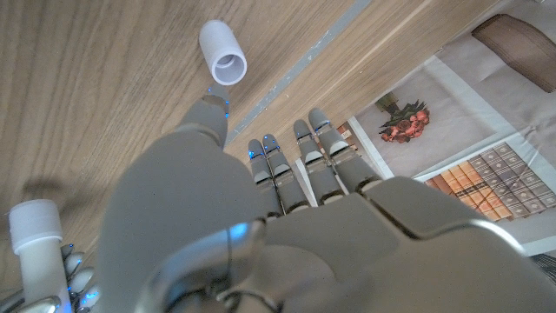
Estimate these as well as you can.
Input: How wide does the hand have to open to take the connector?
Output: Close to 1.2 in.
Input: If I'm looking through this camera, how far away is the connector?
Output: Estimated at 6.2 in.
